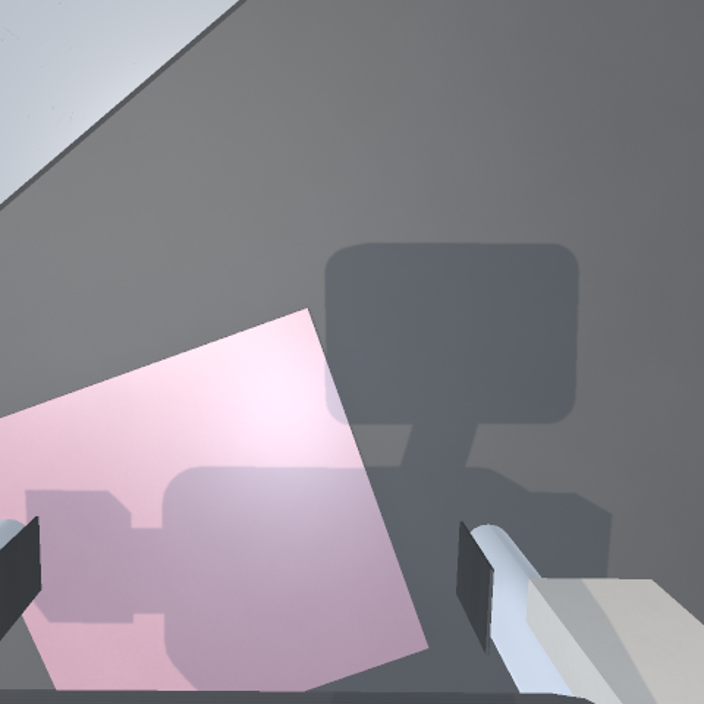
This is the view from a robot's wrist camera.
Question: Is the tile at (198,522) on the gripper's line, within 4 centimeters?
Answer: yep

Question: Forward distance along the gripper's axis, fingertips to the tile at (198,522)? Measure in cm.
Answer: roughly 2.8 centimeters

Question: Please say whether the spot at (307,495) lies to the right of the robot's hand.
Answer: yep

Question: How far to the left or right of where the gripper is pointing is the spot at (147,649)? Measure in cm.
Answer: 3.1 centimeters left

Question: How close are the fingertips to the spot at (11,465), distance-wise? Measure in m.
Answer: roughly 0.072 meters

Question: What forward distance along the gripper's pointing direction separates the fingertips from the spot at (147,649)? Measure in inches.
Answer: roughly 1.1 inches

